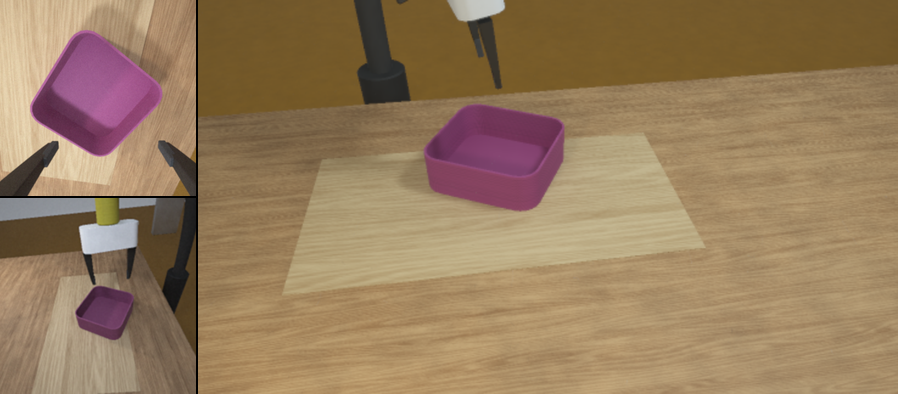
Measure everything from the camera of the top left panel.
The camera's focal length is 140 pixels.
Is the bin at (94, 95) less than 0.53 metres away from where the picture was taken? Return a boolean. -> True
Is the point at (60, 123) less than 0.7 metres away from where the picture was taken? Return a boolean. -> True
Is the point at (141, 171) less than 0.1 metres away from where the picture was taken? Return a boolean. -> False
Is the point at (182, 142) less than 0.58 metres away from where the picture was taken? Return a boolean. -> True
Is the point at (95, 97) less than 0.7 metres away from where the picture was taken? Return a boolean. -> True
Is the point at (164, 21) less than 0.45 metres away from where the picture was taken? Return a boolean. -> True
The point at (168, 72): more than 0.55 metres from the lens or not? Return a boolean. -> False
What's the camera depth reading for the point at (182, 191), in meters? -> 1.385 metres.
